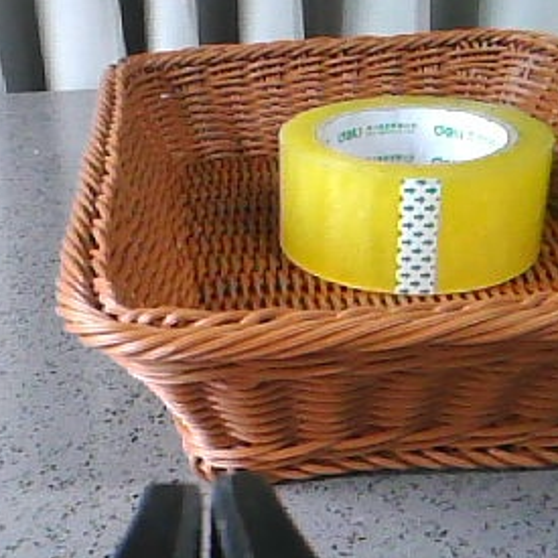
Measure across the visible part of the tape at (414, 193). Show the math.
Physical size ≈ 10.5 cm
Edges: (281, 194), (546, 194)
Size in the image = 546 − 281 = 265 px
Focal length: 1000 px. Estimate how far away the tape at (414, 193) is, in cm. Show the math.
Depth = focal length × physical size ÷ size in the image = 1000 × 10.5 ÷ 265 = 39.6 cm
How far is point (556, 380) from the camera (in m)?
0.277
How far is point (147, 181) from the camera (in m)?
0.421
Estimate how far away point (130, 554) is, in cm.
9.2
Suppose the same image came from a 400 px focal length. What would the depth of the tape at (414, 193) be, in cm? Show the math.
Depth = focal length × physical size ÷ size in the image = 400 × 10.5 ÷ 265 = 15.8 cm
